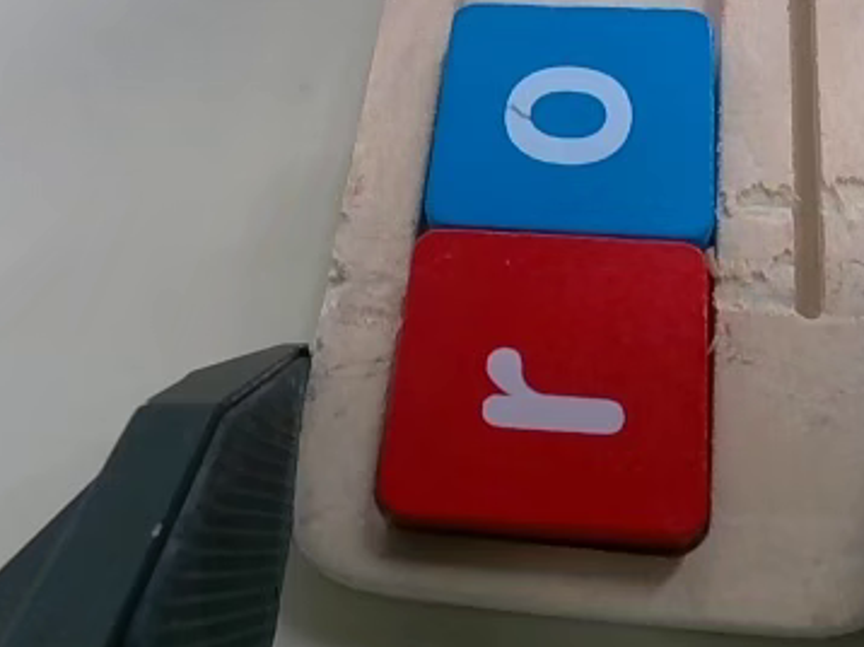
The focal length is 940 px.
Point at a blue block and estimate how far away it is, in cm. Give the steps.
Pixel: (575, 109)
Opposite edges: (441, 109), (715, 129)
Span in the image = sqrt((715 - 441)^2 + (129 - 109)^2) = 275 px
True span ≈ 3.2 cm
Depth = focal length * true span / span in the image = 940 * 3.2 / 275 = 10.9 cm
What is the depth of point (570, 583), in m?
0.09
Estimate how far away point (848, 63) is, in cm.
11.8
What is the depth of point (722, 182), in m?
0.11
